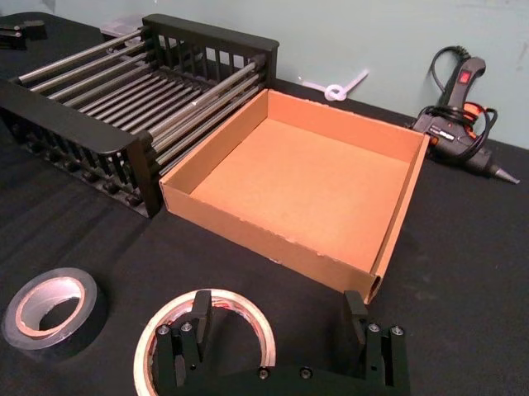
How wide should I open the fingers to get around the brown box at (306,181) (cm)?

19.9 cm

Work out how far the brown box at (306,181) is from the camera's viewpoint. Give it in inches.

13.5 in

